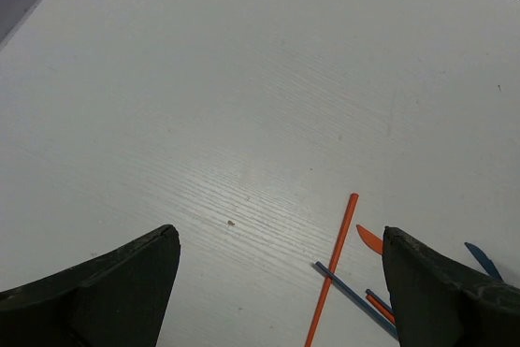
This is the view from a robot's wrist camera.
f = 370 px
The off-center distance of the orange stick at (353, 196) from the gripper centerline is 7 cm to the right.
In the pointing direction, the distance still to close between the jaws and the thin orange utensil at (372, 241) is 13 cm.
Along where the gripper points, the separation between its tips and the orange stick at (353, 196) is 16 cm.
To be in line with the thin orange utensil at (372, 241), the fingertips should slide 9 cm to the right.
